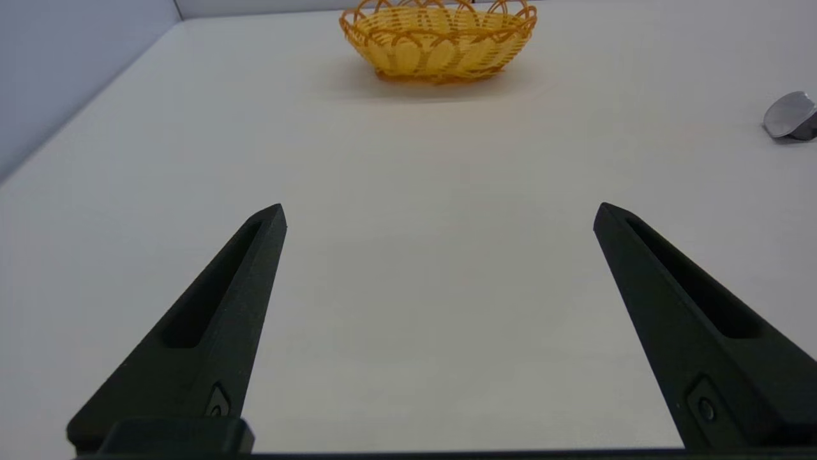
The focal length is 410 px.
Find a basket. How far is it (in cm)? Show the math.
Position in the image: (426, 40)
Edge pixels: (348, 41), (527, 41)
Apparent size = 527 - 348 = 179 px
True size ≈ 16.1 cm
Distance from the camera = focal length · true size / apparent size = 410 · 16.1 / 179 = 36.9 cm
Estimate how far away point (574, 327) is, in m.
0.205
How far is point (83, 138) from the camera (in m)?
0.358
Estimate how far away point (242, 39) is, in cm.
51.2
